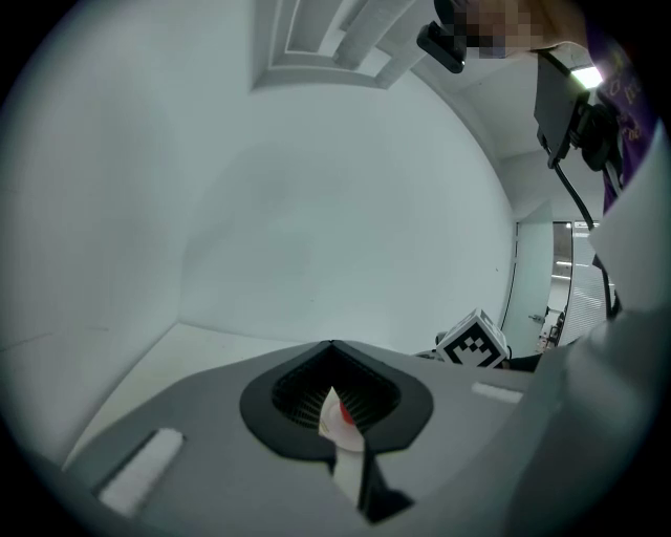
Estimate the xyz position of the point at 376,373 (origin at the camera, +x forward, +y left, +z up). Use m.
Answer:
(0.066, -0.020, -0.051)

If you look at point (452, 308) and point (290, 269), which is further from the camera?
point (452, 308)

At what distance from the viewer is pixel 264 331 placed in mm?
447

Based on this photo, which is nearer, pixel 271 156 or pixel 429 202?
pixel 271 156

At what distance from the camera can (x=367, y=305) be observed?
0.583m

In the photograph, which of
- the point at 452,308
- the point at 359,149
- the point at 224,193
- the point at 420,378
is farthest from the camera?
the point at 452,308

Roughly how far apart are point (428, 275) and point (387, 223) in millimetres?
349

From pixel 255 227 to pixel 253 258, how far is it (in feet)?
0.296

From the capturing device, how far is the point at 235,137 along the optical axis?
35.5 centimetres

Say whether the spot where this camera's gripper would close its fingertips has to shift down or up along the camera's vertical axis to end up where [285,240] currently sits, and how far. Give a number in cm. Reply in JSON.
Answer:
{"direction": "up", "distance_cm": 13.2}

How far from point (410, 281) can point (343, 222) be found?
1.308ft

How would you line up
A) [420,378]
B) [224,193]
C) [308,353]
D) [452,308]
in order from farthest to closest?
[452,308] > [224,193] > [308,353] > [420,378]

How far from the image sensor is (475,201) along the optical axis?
34.92 inches

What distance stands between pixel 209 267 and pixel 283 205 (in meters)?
0.281

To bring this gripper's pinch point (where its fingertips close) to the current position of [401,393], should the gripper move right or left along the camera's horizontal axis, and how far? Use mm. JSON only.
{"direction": "right", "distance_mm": 18}

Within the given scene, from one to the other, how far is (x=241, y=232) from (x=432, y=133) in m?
1.103

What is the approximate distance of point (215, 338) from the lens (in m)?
0.358

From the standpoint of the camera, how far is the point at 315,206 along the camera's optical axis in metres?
0.474

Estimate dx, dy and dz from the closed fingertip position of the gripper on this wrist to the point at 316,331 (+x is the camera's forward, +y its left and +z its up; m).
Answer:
(0.403, 0.074, -0.168)

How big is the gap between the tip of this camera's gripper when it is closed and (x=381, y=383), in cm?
5.0

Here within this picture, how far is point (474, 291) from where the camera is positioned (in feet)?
3.154

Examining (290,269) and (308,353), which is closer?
(308,353)

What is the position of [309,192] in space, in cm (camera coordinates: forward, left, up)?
(46.3, 8.0, 23.4)

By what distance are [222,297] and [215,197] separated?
0.939 feet

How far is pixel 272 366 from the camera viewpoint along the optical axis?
0.233 feet

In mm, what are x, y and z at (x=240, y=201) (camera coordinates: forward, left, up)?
(392, 270, 186)

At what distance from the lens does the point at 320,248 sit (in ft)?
1.622
